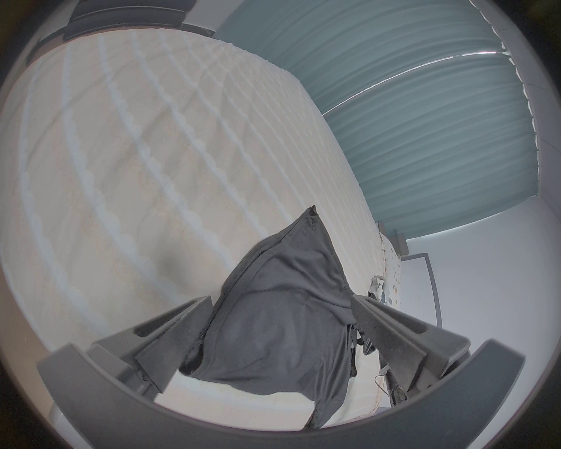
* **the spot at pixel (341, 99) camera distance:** 104.7 cm.
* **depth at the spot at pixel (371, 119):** 105.2 cm.
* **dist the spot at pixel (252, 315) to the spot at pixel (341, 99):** 160.6 cm.
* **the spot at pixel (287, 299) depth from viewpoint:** 24.3 cm.
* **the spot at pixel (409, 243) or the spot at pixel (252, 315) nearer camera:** The spot at pixel (252, 315).
